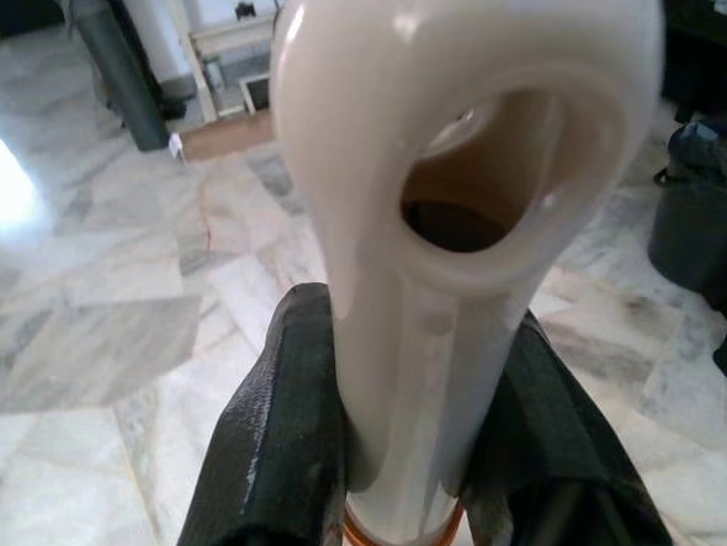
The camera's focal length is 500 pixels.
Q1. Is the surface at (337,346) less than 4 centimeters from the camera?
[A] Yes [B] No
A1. [B] No

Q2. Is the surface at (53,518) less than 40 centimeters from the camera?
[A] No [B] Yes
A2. [A] No

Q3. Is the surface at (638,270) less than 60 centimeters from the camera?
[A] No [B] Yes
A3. [A] No

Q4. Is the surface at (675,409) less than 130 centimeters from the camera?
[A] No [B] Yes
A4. [B] Yes

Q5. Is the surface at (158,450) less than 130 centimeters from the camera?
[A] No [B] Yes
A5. [B] Yes

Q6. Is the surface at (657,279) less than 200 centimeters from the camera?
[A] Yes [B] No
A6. [A] Yes

